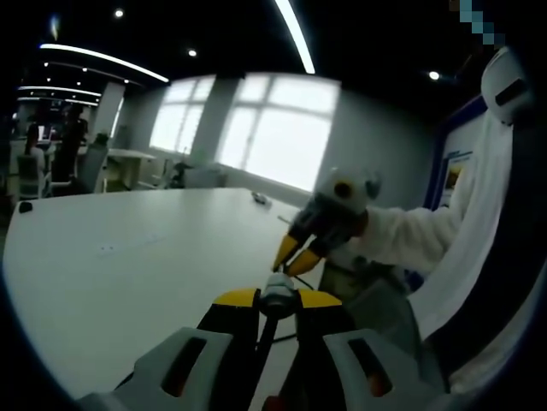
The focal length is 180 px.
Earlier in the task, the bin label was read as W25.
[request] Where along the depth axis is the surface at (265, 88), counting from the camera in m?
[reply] 2.41 m
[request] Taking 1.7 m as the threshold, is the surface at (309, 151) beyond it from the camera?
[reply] Yes
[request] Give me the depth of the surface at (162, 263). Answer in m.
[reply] 0.45 m
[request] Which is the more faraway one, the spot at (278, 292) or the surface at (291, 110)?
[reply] The surface at (291, 110)
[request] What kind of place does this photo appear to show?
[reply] An indoor office or lab
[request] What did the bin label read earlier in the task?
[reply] The bin label read W25.
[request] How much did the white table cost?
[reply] Can't tell from the photo
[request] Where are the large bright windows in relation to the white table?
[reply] The windows are in the wall behind the white table.
